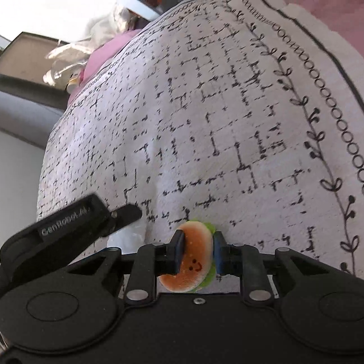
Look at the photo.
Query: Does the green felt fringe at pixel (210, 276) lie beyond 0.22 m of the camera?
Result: nope
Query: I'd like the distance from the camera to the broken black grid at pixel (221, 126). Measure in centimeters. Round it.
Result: about 18 cm
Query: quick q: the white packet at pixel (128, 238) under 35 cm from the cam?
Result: yep
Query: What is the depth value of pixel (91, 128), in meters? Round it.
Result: about 0.38 m
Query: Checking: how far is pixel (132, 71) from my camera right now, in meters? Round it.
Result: about 0.33 m
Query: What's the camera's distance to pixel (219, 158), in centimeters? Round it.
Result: about 18 cm
